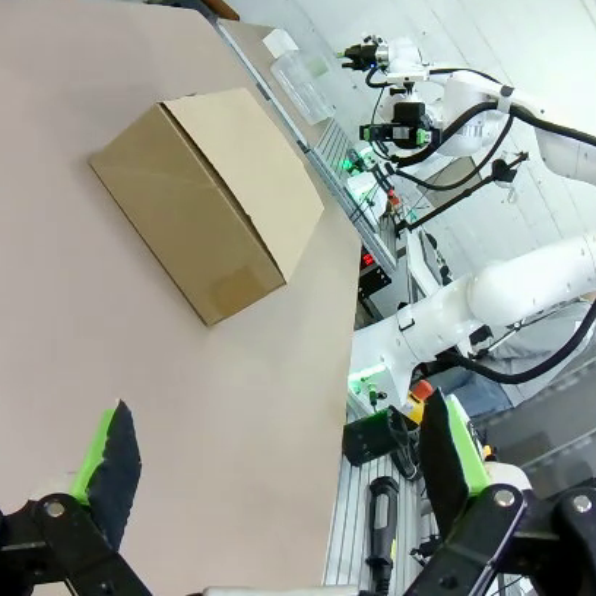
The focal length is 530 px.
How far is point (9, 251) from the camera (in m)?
0.32
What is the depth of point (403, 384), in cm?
100.3
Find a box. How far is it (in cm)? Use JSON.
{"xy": [203, 173], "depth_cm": 40.4}
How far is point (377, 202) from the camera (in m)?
2.07
